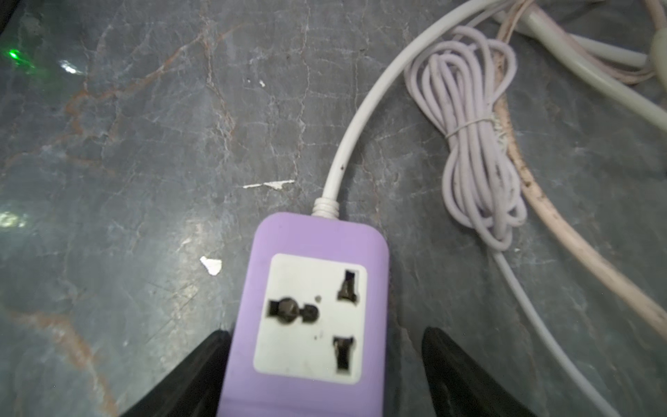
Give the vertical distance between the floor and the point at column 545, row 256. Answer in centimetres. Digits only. 0.0
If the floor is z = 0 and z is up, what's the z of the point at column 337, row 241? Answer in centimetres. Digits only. 2.9
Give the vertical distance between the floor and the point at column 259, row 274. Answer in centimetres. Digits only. 2.8
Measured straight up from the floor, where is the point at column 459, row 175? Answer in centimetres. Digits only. 1.6
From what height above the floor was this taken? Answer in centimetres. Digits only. 11.3
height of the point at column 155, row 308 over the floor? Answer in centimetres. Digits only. 0.0
